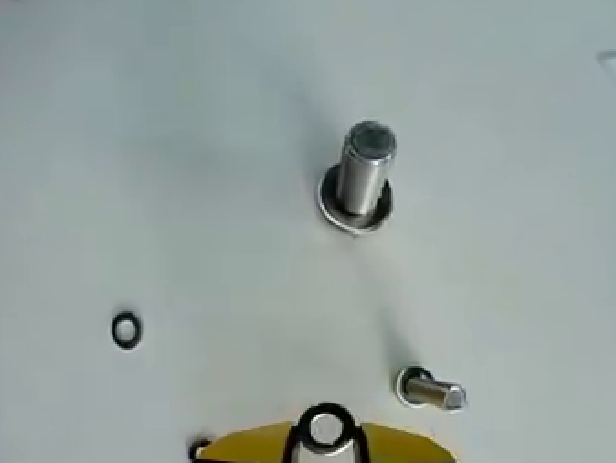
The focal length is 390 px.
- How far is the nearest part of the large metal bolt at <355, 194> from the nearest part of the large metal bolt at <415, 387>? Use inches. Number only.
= 3
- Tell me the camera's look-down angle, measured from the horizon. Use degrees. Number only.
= 72
